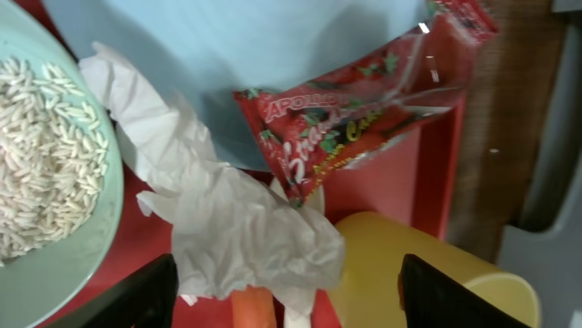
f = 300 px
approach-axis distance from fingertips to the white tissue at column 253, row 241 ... 1 centimeter
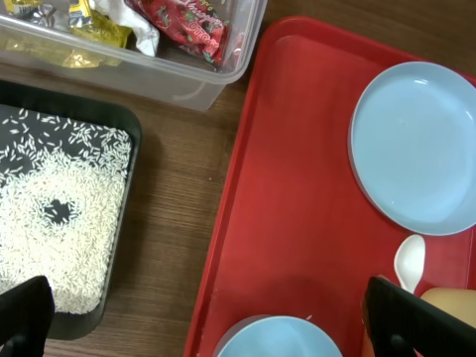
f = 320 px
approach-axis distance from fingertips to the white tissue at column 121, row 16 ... 24 centimeters
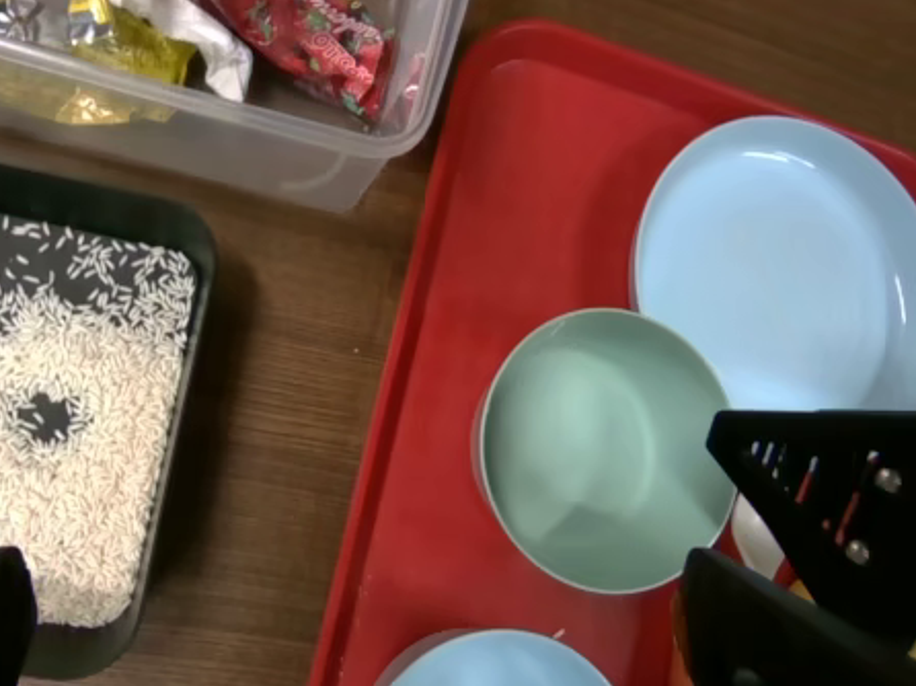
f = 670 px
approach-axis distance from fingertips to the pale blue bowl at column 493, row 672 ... 13 centimeters
